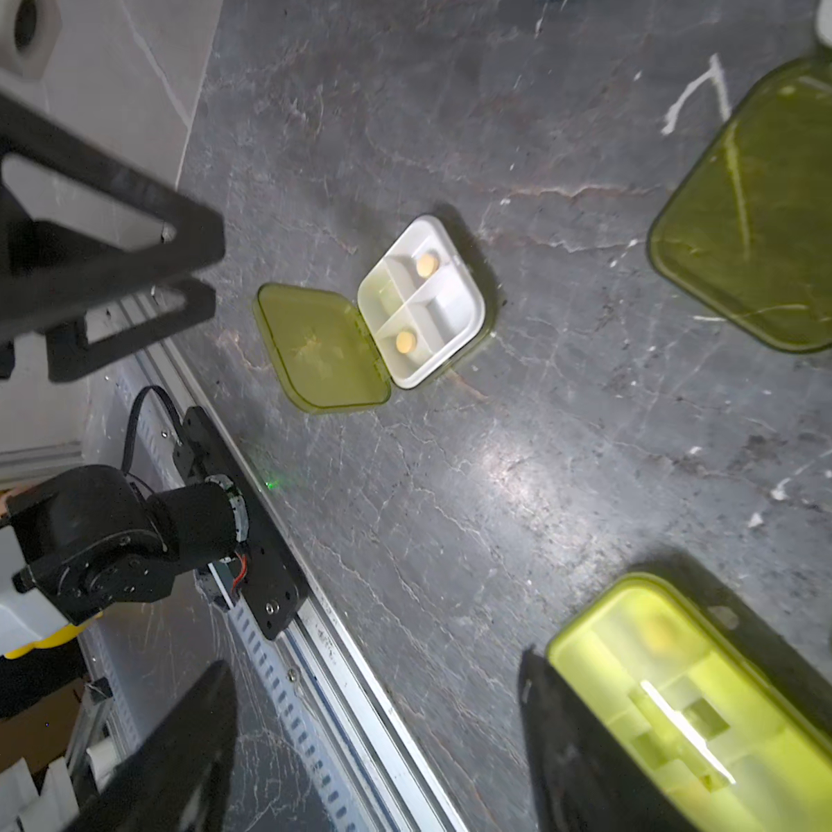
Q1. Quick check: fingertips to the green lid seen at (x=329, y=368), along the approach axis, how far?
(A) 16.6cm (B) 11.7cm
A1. (A) 16.6cm

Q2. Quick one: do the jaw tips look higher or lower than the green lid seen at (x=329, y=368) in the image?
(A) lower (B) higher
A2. (A) lower

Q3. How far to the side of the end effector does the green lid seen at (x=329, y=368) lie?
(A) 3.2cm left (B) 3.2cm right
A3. (A) 3.2cm left

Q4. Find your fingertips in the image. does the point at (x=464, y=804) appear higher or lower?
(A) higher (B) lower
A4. (B) lower

